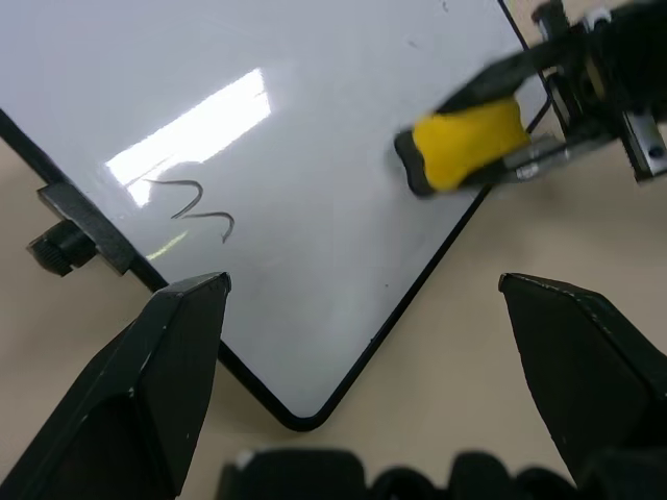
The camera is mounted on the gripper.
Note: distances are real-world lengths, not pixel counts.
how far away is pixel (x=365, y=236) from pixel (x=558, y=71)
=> Approximately 5 inches
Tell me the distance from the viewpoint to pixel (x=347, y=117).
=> Approximately 7 inches
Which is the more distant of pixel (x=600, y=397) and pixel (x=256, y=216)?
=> Pixel (x=256, y=216)
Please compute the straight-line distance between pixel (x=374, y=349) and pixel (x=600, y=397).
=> Approximately 4 inches
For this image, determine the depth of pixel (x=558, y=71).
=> Approximately 7 inches
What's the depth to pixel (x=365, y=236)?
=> Approximately 7 inches
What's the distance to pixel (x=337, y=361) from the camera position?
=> Approximately 6 inches
